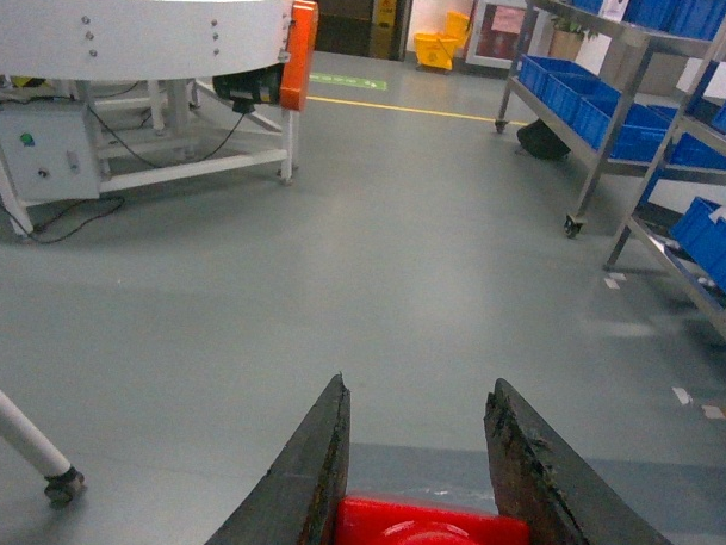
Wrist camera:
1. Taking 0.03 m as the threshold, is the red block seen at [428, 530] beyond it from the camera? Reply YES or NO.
YES
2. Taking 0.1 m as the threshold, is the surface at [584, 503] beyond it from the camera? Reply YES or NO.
NO
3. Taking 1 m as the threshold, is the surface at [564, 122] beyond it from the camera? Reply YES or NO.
YES
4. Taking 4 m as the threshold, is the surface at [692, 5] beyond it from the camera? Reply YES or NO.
NO
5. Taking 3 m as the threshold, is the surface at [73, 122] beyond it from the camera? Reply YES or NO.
NO
